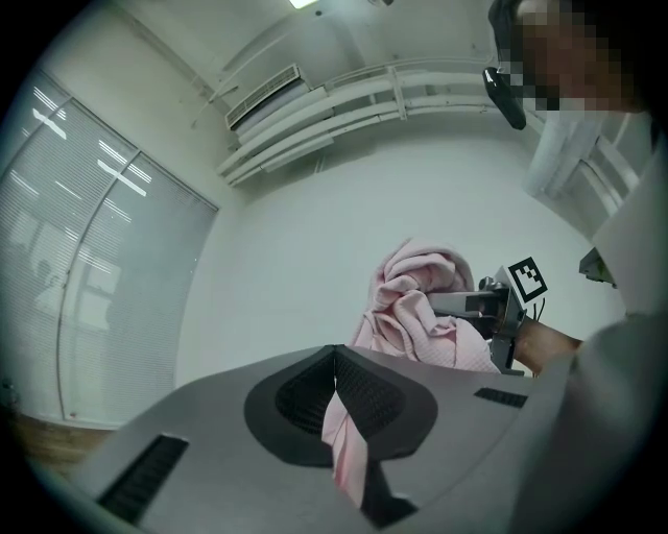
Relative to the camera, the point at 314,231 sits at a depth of 1164 millimeters.
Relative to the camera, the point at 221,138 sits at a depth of 1454 millimeters.
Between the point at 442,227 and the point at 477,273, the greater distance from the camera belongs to the point at 442,227.
